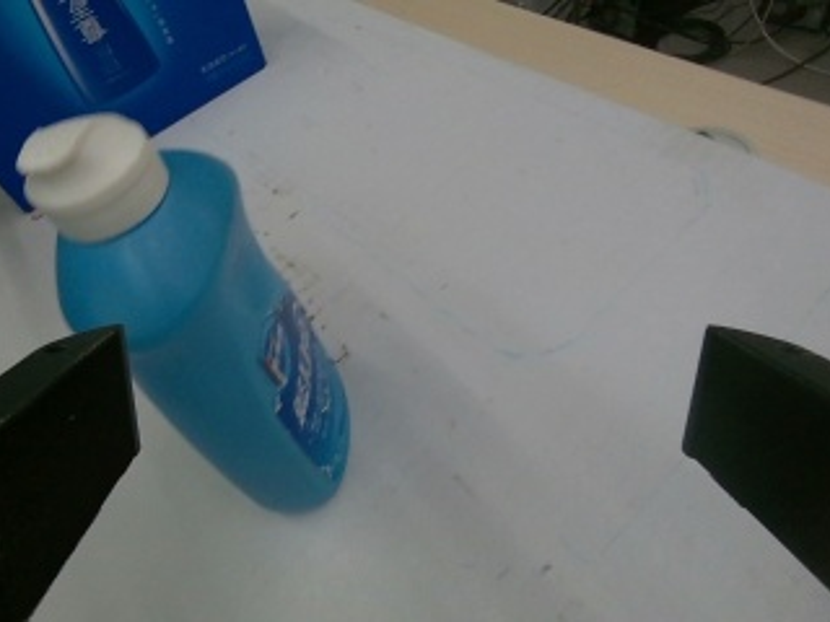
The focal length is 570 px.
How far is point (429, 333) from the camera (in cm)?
31.3
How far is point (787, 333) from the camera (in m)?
0.269
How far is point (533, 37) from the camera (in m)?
0.480
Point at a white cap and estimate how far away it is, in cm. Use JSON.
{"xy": [92, 167], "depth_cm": 13.5}
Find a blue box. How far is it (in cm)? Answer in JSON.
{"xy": [9, 66], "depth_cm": 39.7}
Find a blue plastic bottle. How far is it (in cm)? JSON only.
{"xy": [164, 270], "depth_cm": 15.3}
